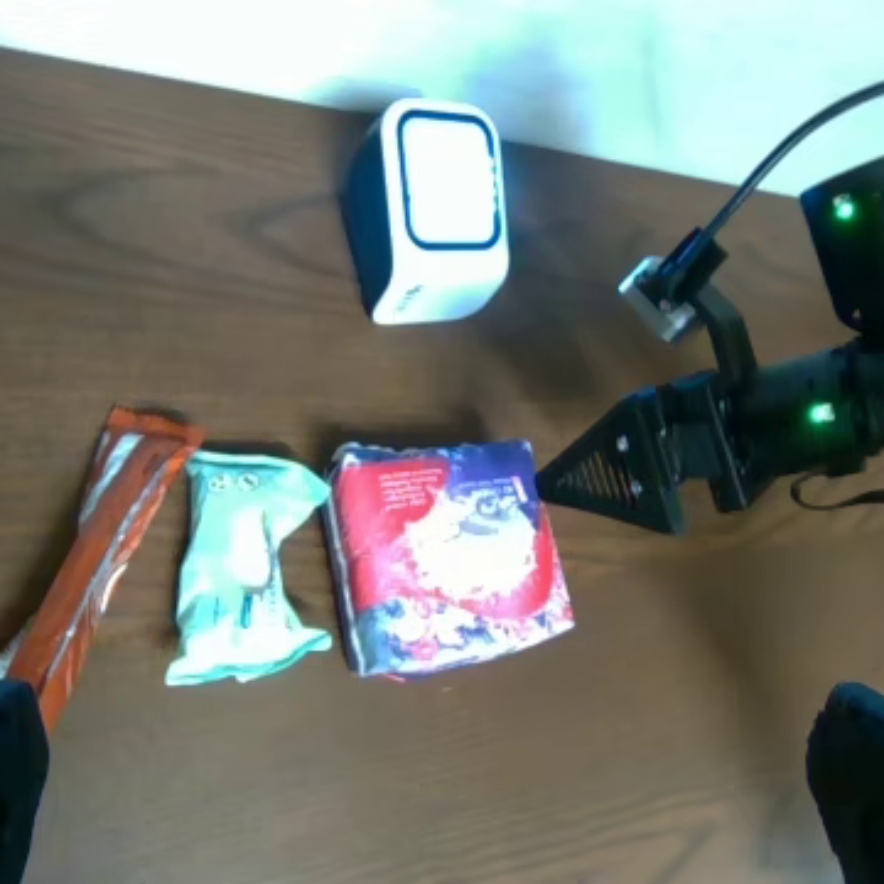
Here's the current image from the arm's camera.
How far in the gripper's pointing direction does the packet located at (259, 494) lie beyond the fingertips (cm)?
29.4 centimetres
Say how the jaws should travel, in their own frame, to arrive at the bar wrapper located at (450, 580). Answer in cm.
Right 1.3 centimetres, down 18.5 centimetres, forward 28.5 centimetres
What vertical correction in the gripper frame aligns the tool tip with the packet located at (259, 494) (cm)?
Down 13.7 centimetres
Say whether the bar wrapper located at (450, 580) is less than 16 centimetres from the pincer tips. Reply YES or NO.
NO
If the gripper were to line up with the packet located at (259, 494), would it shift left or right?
Left
